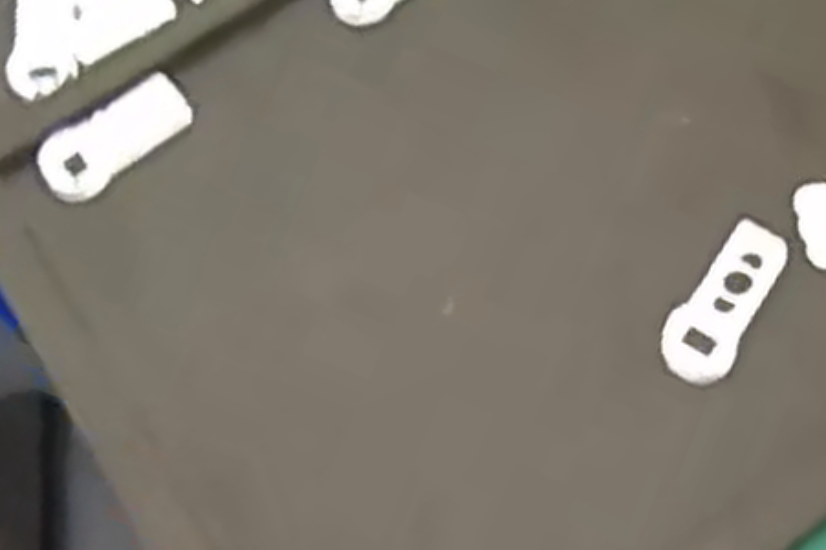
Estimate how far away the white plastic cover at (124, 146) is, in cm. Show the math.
Endpoints: (46, 184), (183, 92)
Actual size ≈ 6.1 cm
Apparent size = √((183 − 46)² + (184 − 92)²) = 165 px
Focal length ≈ 1390 px
Depth = focal length × actual size ÷ apparent size = 1390 × 6.1 ÷ 165 = 51.4 cm
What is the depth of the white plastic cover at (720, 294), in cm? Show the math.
Endpoints: (762, 225), (680, 380)
Actual size ≈ 5.9 cm
Apparent size = √((762 − 680)² + (380 − 225)²) = 175 px
Depth = focal length × actual size ÷ apparent size = 1390 × 5.9 ÷ 175 = 46.9 cm
